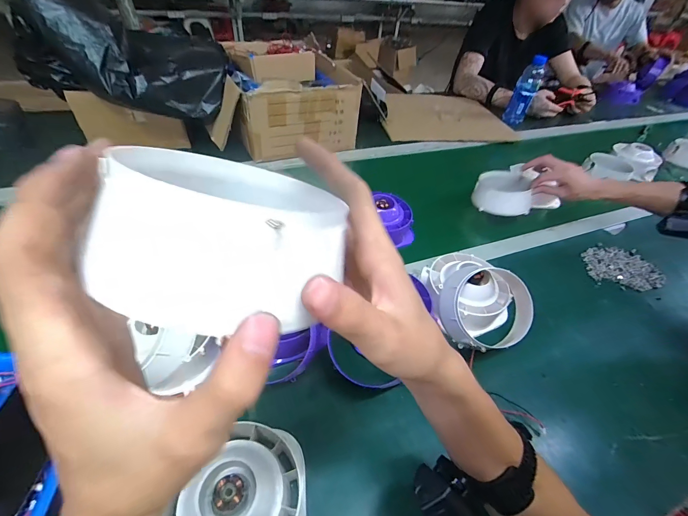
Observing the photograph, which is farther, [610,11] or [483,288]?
[610,11]

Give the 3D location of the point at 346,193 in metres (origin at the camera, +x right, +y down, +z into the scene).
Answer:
(0.002, -0.037, 0.184)

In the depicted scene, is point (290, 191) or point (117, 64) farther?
point (117, 64)

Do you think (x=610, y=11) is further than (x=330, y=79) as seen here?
Yes

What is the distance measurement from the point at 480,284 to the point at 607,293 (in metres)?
0.30

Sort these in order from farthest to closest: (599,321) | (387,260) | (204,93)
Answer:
1. (204,93)
2. (599,321)
3. (387,260)

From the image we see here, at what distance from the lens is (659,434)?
1.379 ft

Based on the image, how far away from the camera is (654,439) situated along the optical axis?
41.8cm

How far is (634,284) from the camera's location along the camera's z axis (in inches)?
23.93

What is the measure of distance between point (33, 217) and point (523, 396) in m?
0.54

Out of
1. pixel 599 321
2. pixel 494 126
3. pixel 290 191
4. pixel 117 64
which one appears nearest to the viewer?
pixel 290 191

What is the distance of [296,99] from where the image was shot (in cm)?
73.2

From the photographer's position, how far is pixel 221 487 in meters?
0.29

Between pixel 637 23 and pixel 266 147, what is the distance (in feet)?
6.63

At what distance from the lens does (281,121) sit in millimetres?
749

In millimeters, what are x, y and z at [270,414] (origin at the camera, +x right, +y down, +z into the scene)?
(-90, 194, 395)

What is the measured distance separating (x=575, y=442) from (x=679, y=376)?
0.23m

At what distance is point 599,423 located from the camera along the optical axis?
1.402 ft

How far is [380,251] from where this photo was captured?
0.592ft

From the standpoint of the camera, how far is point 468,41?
4.496ft

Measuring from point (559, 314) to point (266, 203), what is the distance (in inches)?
21.68

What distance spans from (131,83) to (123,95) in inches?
1.04

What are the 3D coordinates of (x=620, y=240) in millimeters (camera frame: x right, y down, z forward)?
(628, -39, 725)
